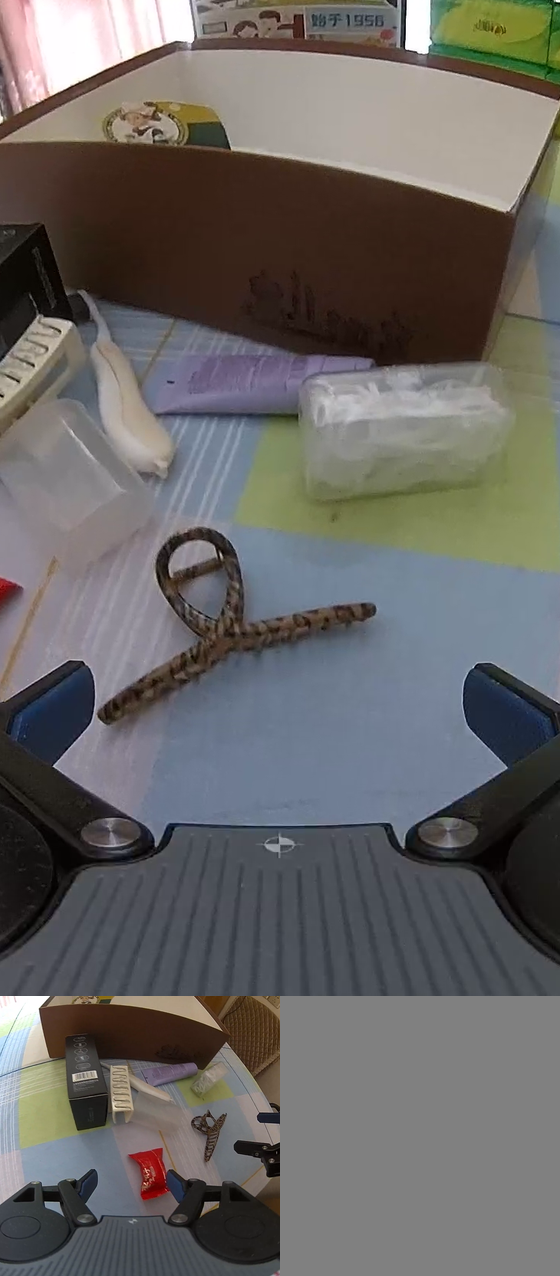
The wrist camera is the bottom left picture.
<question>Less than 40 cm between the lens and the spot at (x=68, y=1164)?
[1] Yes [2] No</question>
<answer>1</answer>
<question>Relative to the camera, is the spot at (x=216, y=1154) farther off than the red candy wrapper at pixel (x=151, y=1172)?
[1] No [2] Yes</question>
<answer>2</answer>
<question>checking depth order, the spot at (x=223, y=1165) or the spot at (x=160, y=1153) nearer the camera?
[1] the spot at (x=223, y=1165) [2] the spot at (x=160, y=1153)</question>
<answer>2</answer>
